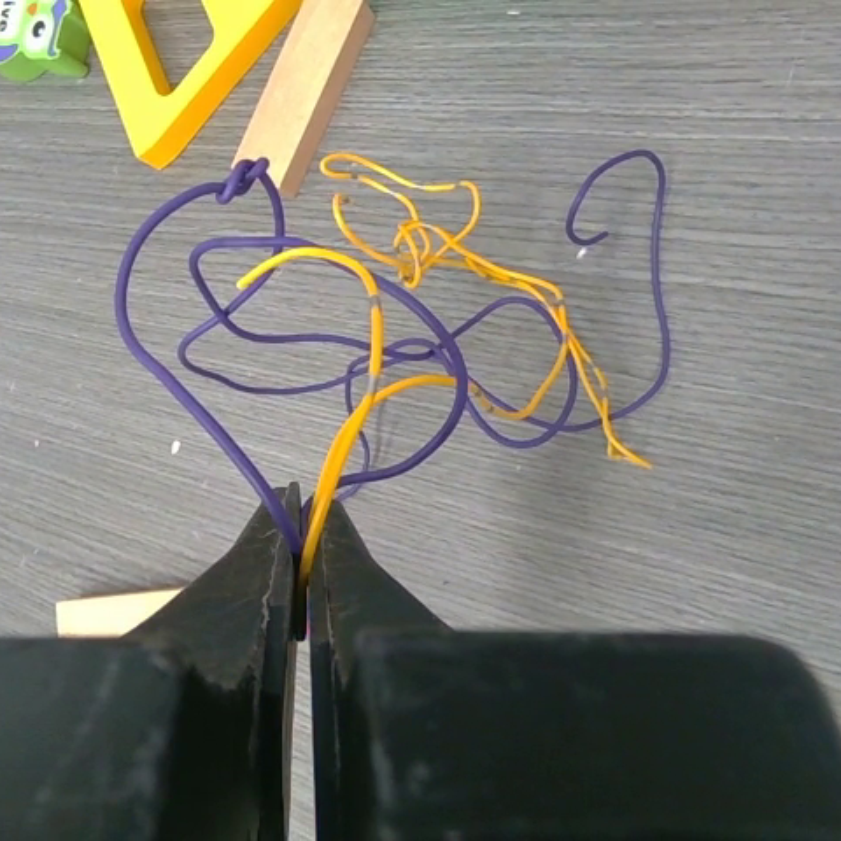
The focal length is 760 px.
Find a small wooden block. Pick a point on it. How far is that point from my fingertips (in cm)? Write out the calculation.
Where the fingertips would meet: at (302, 509), depth ≈ 14.9 cm
Small wooden block: at (321, 48), depth ≈ 28.3 cm
Forward = object depth - fingertip depth = 28.3 - 14.9 = 13.4 cm
Right of the fingertips ≈ 0.4 cm
Down from the fingertips ≈ -15.7 cm
Total distance = √(forward² + right² + down²) = √(13.4² + 0.4² + (-15.7)²) = 20.6 cm
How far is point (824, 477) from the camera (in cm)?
21.3
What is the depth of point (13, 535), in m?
0.356
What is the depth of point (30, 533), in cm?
35.2
